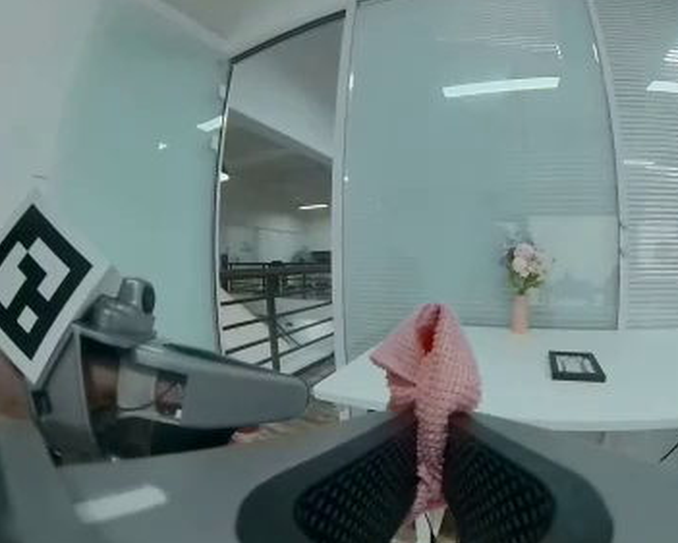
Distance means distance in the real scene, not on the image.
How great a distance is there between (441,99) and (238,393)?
1186 millimetres

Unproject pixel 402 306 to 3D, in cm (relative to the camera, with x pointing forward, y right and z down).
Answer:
(111.1, 24.2, 13.7)

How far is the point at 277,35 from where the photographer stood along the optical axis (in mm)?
1503

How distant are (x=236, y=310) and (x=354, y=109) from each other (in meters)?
1.640

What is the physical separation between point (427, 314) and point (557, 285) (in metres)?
0.969

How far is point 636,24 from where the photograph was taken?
0.513 m

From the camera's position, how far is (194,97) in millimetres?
1576

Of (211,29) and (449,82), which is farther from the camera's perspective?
(211,29)

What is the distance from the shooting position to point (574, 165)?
0.731m

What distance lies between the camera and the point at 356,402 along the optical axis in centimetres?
52.0

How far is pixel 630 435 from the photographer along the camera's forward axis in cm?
44.8

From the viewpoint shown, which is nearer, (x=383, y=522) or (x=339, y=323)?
(x=383, y=522)

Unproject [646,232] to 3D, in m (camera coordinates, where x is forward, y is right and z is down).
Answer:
(0.600, 0.974, -0.129)

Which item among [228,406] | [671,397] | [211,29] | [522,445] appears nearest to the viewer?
[522,445]

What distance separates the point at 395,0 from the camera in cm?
108.1

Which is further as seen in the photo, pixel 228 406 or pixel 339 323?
pixel 339 323

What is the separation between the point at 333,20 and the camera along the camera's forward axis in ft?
4.380

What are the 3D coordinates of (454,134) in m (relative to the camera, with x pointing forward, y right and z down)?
(0.964, 0.408, -0.520)

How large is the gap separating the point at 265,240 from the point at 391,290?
44.26 inches

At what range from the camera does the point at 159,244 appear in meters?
1.489

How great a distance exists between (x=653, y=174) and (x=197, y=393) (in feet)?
4.015

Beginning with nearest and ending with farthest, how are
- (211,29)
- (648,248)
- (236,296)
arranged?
(648,248) < (211,29) < (236,296)

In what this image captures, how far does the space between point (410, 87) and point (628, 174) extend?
90.4 centimetres
